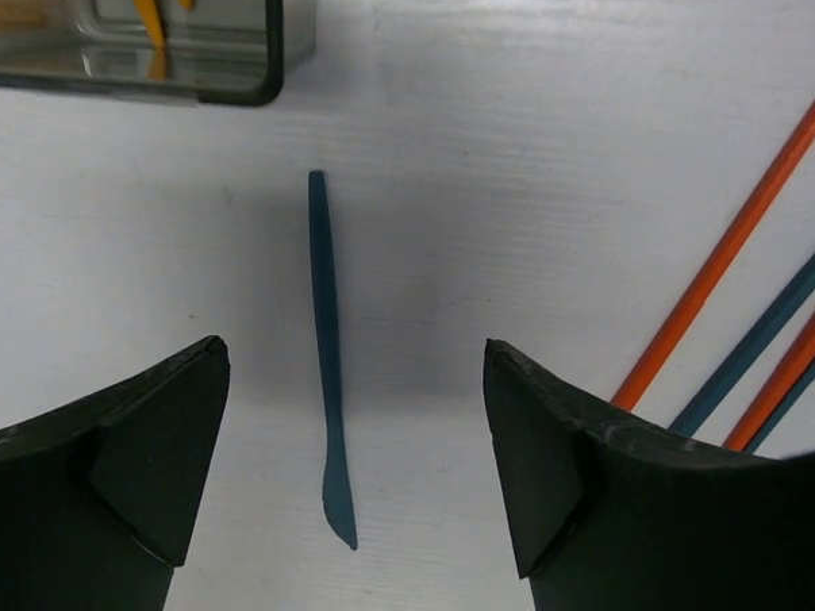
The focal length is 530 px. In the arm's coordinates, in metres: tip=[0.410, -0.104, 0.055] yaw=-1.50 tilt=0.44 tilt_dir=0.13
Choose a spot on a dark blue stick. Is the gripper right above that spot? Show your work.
Dark blue stick: pixel (335, 479)
Going straight down, the gripper lands at: (362, 281)
Error right in the picture ≈ -0.013 m
Error up in the picture ≈ -0.101 m
Picture right, in the arm's axes = (cos(yaw), sin(yaw)) = (cos(-1.50), sin(-1.50)) = (0.071, -0.997)
Picture up, in the arm's axes = (-sin(yaw), cos(yaw)) = (0.997, 0.071)
Move = error right × picture right + error up × picture up = -0.013 × (0.071, -0.997) + (-0.101) × (0.997, 0.071) = (-0.102, 0.006) m
Target = tip + move = (0.410, -0.104) + (-0.102, 0.006) = (0.308, -0.098) m
Distance to move = √((-0.102)² + 0.006²) = 0.102 m
Lined up (within 0.02 m)? 0.102 ≥ 0.02, so no
